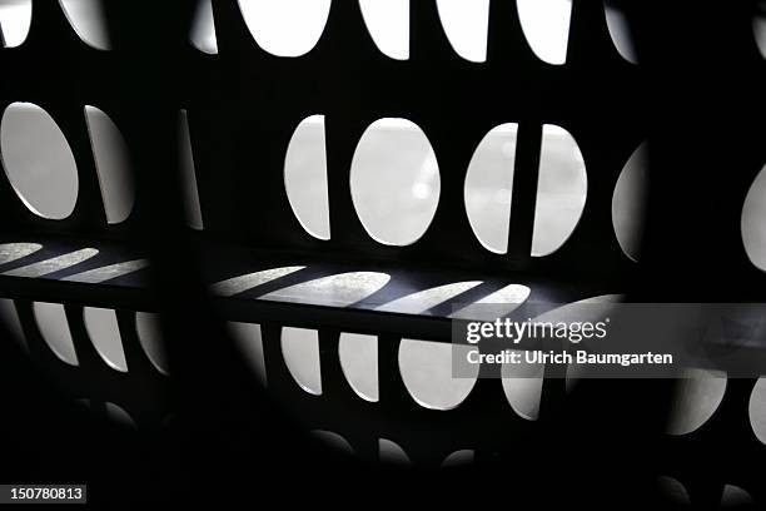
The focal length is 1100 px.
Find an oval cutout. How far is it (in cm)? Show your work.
Location: (558, 190)
Edge pixels: (551, 253), (565, 129)
Size in the image = √((565 − 551)² + (253 − 129)²) = 125 px
Physical size ≈ 21.0 cm
Distance from the camera = focal length × physical size / size in the image = 1100 × 21.0 / 125 = 184.8 cm
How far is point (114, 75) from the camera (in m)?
1.108
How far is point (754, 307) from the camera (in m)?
1.071
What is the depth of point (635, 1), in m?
1.020
